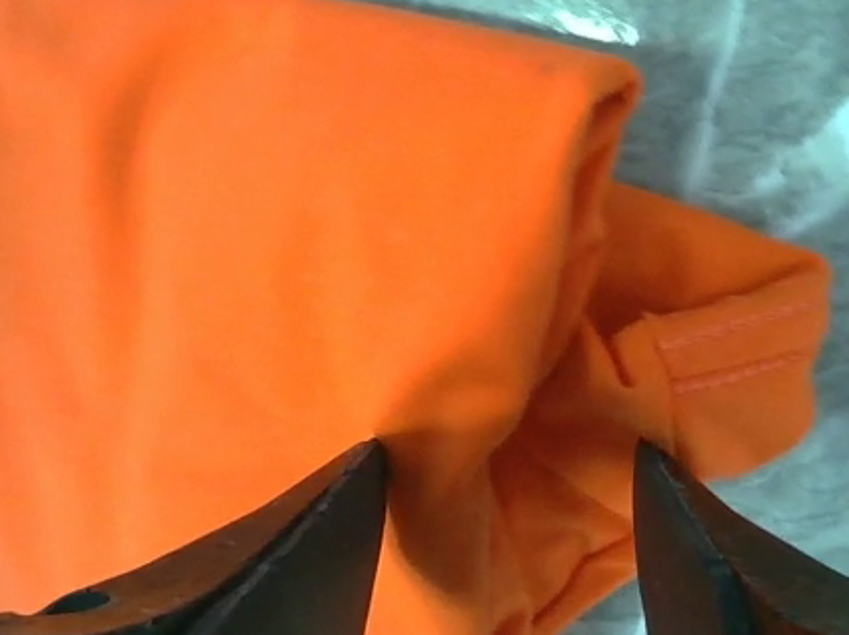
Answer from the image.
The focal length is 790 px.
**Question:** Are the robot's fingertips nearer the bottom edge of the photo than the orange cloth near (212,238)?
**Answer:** yes

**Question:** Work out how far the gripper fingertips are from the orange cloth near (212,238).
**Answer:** 3 inches

